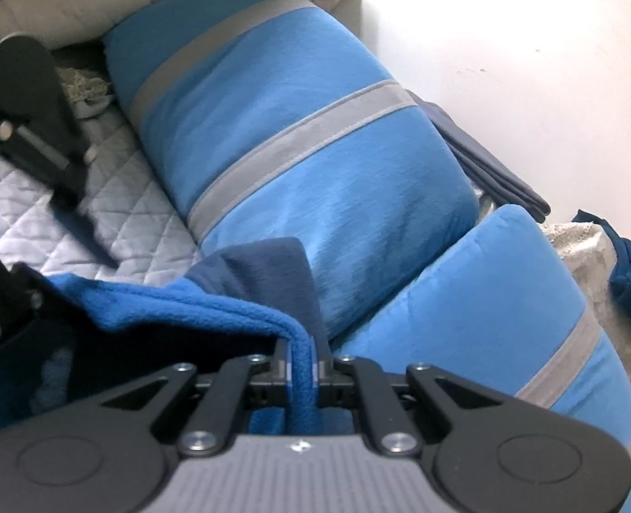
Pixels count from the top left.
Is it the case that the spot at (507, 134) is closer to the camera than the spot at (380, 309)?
Nope

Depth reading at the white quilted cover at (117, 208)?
305 millimeters

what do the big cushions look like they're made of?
soft fabric, probably plush or velvety

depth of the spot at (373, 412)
68 millimeters

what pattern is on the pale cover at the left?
It has a quilted diamond stitch pattern.

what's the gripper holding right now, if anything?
a piece of blue fabric

